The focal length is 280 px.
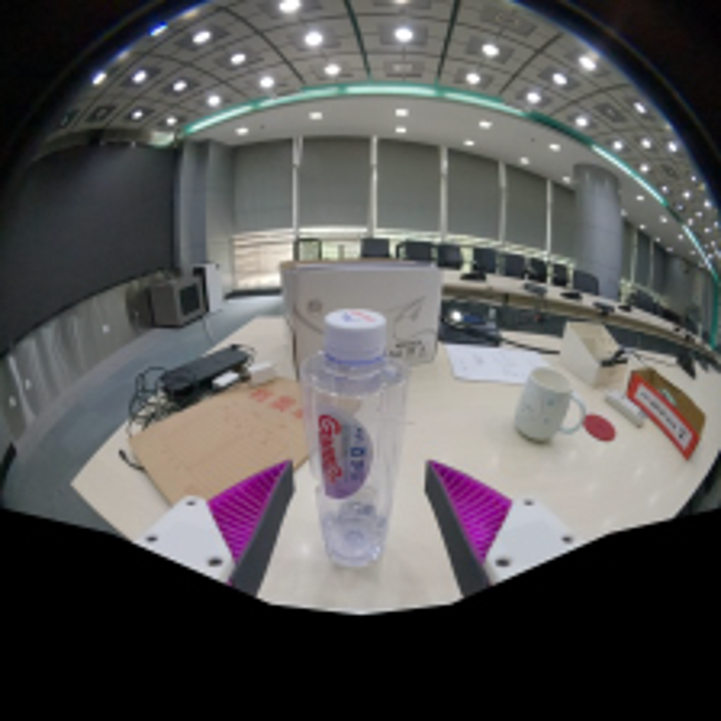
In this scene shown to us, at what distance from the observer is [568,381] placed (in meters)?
0.36

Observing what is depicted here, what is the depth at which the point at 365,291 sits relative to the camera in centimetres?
51.5

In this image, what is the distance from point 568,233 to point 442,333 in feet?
22.55

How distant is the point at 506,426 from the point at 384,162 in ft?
17.56

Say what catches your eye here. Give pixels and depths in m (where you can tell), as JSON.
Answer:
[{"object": "white mug", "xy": [552, 407], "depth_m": 0.344}, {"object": "red packet", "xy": [667, 407]}, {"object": "pale table", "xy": [255, 436], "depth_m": 0.394}, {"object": "white box-like container", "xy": [397, 294], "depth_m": 0.540}, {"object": "clear plastic water bottle", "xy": [352, 439]}]

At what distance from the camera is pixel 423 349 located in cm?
62.2

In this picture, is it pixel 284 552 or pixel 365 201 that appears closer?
pixel 284 552

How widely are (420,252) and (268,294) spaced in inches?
110.60

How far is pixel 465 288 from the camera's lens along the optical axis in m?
1.79

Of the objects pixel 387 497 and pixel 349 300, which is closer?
pixel 387 497

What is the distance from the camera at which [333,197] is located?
14.693 feet

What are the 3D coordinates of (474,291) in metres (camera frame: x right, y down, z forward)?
(0.775, -0.467, 1.795)

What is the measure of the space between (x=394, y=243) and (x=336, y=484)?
5.29 meters

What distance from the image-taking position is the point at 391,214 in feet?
15.37

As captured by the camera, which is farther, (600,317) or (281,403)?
(600,317)

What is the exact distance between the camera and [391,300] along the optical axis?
54.1 cm

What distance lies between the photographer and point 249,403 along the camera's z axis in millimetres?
471

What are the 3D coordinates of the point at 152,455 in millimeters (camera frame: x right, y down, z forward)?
(-310, 143, 309)
